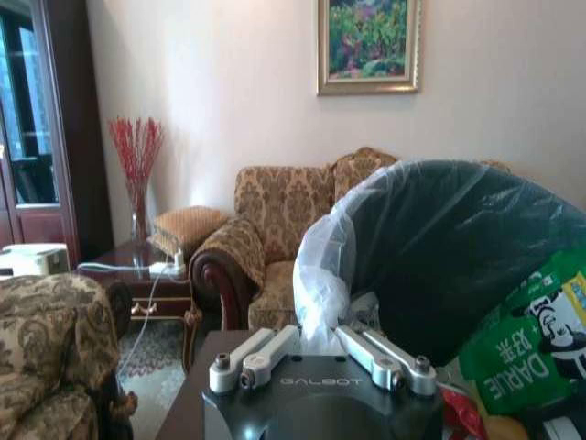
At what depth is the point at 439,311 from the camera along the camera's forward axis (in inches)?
10.65

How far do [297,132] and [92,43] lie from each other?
170.2cm

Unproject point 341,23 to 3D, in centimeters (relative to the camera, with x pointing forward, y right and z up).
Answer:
(229.6, 35.2, 115.3)

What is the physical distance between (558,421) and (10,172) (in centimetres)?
292.7

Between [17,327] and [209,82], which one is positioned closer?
[17,327]

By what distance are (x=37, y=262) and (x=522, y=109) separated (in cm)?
358.1

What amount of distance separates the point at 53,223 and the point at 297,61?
2.023 metres

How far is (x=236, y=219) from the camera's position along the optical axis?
219.6cm

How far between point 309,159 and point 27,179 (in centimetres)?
208.0

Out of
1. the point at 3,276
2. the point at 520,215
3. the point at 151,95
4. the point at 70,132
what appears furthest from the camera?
the point at 151,95

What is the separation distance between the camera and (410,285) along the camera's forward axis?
27.0 cm

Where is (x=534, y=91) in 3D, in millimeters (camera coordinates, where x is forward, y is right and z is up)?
(2361, 1906, 781)

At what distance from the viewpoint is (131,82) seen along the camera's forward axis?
7.852ft

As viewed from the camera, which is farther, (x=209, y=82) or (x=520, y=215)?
(x=209, y=82)

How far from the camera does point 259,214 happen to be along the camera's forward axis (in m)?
2.181

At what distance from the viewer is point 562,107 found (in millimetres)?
2375

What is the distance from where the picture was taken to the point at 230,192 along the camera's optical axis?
2507mm

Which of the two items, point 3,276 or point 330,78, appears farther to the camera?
point 330,78

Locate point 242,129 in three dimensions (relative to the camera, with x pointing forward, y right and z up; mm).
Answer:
(2436, -448, 566)

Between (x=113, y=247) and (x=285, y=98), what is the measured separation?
5.767 ft

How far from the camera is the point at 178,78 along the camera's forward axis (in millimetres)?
2385

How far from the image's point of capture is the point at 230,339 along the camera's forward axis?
118.9 cm

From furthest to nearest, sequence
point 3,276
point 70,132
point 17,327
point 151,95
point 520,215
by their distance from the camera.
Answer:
point 151,95 > point 70,132 > point 3,276 > point 17,327 > point 520,215
